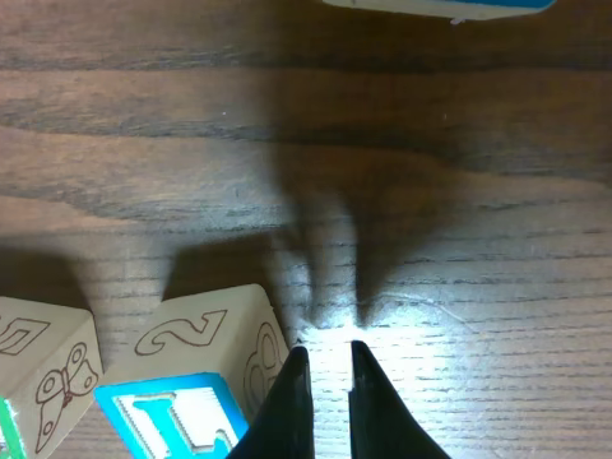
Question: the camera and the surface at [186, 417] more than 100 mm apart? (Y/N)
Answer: N

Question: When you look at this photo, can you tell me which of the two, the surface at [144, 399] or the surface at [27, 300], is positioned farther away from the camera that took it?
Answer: the surface at [27, 300]

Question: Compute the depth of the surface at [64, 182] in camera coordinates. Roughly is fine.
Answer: 100 mm

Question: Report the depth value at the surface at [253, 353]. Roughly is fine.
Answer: 91 mm

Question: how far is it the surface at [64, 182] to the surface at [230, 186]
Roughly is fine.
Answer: 41 mm

